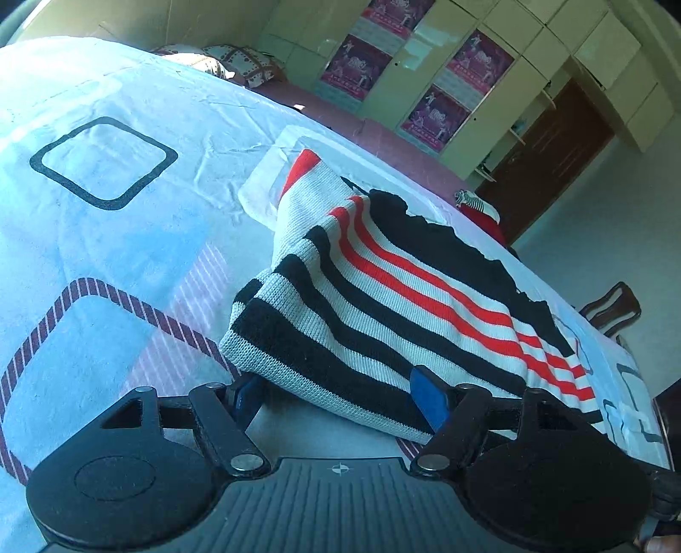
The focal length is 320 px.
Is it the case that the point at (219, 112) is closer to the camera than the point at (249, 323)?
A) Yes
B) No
B
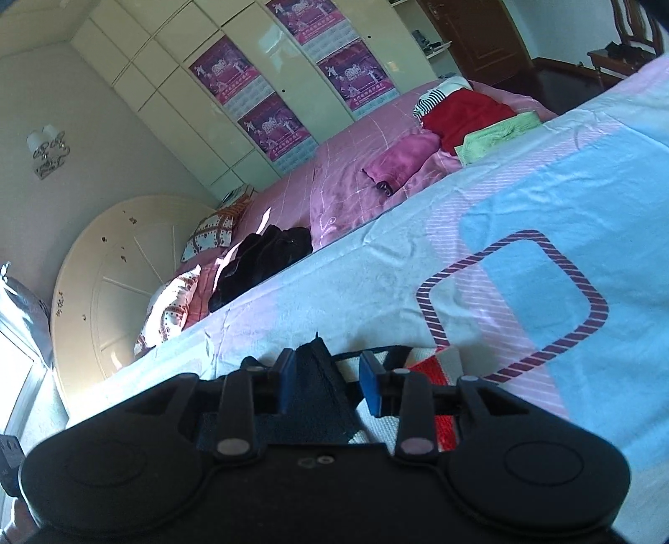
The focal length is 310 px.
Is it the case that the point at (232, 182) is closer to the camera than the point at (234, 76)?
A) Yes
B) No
B
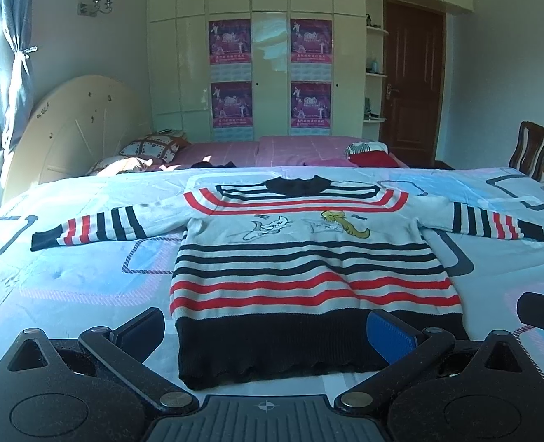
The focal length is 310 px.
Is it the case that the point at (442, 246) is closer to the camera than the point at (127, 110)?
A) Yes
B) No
A
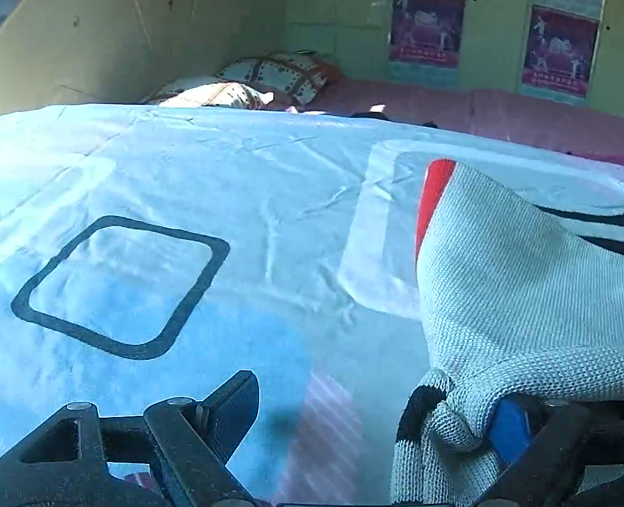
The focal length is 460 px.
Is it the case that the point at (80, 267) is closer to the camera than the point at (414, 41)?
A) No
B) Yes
B
